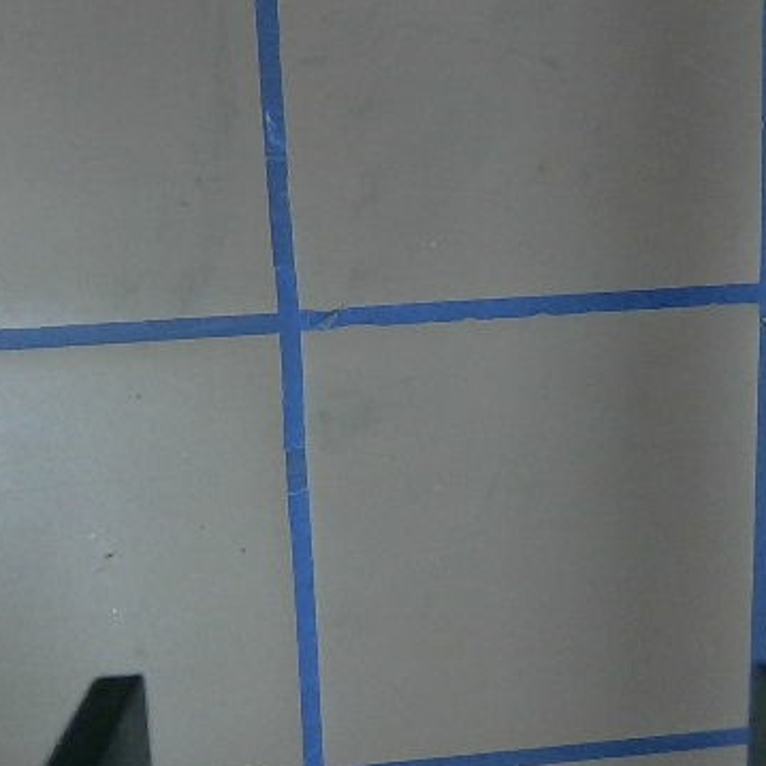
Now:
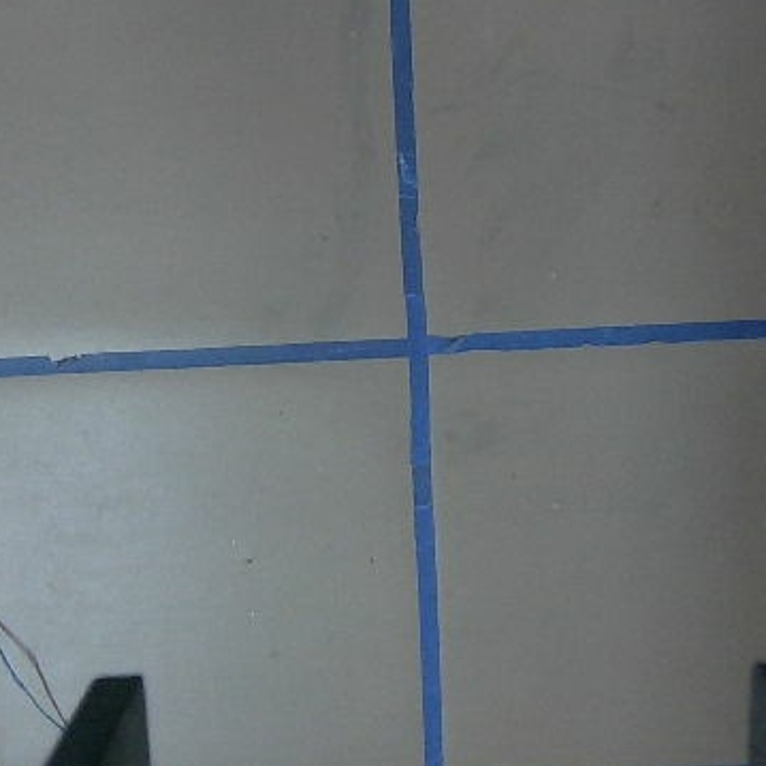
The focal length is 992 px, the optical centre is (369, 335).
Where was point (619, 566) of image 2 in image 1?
[503, 547]
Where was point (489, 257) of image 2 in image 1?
[365, 224]
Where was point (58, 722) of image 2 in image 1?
out of view
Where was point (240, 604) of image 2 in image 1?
[100, 602]
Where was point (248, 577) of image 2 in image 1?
[108, 572]
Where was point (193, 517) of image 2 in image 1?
[44, 511]
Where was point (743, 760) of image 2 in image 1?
[626, 735]
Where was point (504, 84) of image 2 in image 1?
[380, 34]
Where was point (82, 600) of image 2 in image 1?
out of view
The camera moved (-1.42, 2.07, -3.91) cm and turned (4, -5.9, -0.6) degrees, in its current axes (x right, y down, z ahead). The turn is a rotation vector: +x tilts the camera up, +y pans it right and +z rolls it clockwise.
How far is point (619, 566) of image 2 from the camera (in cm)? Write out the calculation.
In image 1: (503, 547)
Lens distortion: small
Corrected for the turn = (503, 547) rotated by (-4, 5.9, 0.6) degrees = (610, 628)
Parallax in y = 628 - 566 = 62 px
Pixels from centre = 628 - 335 = 293 px
Depth = (focal length × move down - pixels from centre × move ahead) / parallax = (992 × 2.07 - 293 × (-3.91)) / 62 = (2053.44 - (-1145.63)) / 62 = 3199.07 / 62 = 51.6 cm
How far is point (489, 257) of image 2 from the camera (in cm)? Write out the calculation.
In image 1: (365, 224)
Lens distortion: small
Corrected for the turn = (365, 224) rotated by (-4, 5.9, 0.6) degrees = (468, 294)
Parallax in y = 294 - 257 = 37 px
Pixels from centre = 294 - 335 = -41 px
Depth = (focal length × move down - pixels from centre × move ahead) / parallax = (992 × 2.07 - (-41) × (-3.91)) / 37 = (2053.44 - 160.31) / 37 = 1893.13 / 37 = 51.2 cm
